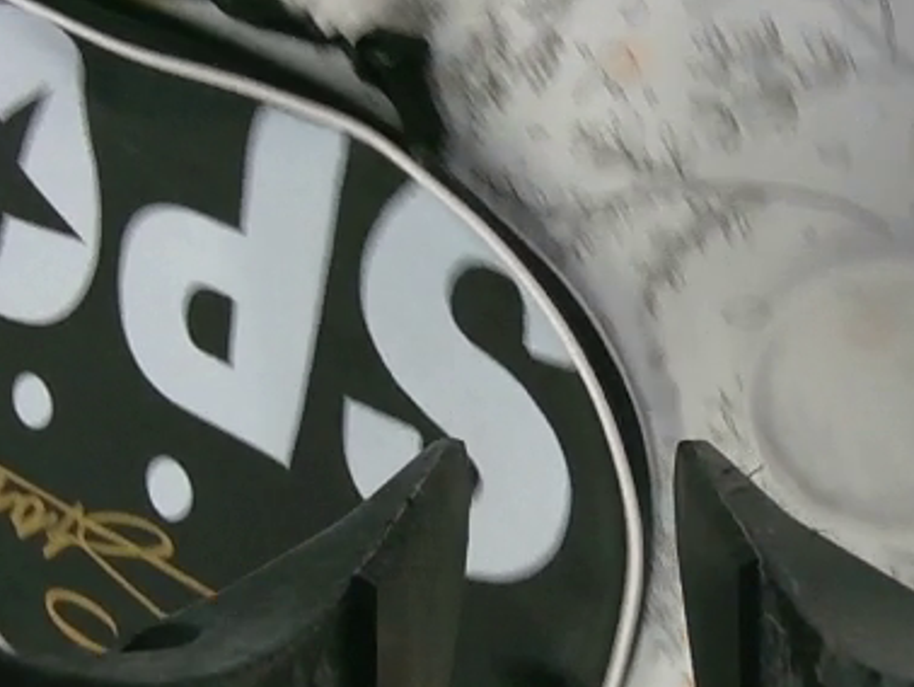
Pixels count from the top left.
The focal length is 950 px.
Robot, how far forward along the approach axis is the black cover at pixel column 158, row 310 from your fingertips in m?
0.11m
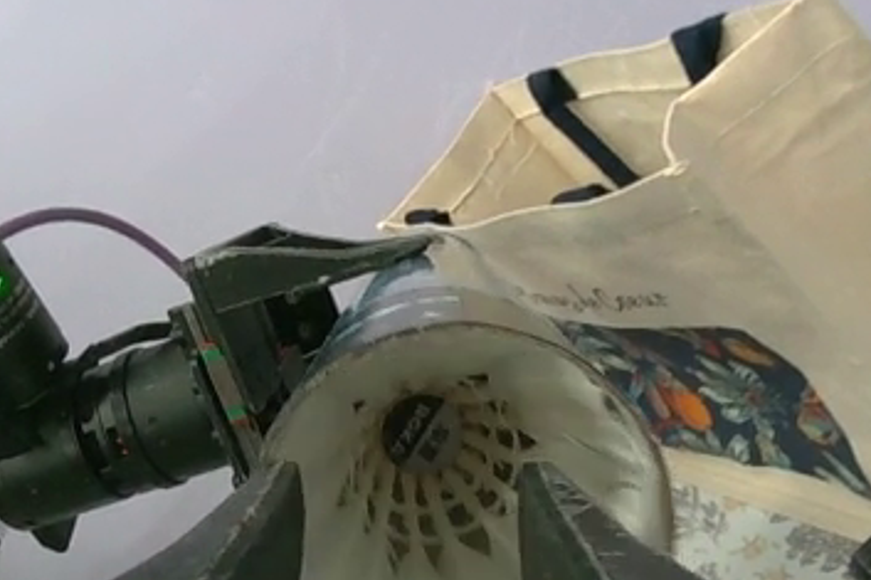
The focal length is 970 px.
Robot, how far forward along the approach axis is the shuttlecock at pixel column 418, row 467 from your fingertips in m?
0.02m
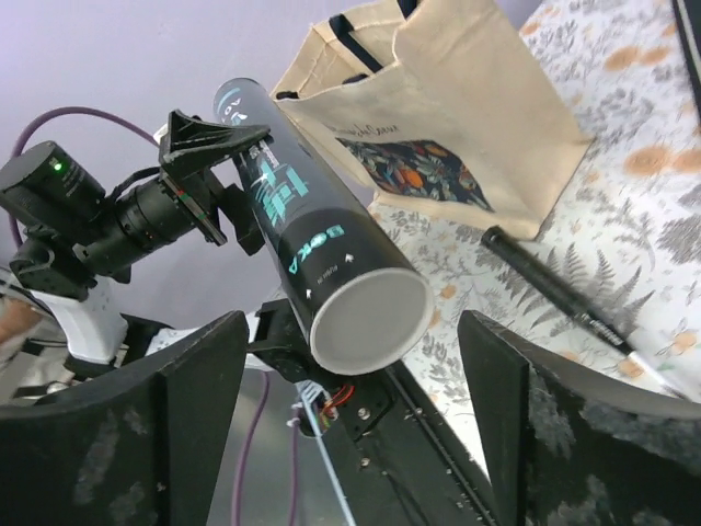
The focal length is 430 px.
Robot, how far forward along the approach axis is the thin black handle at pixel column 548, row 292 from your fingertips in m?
0.17m
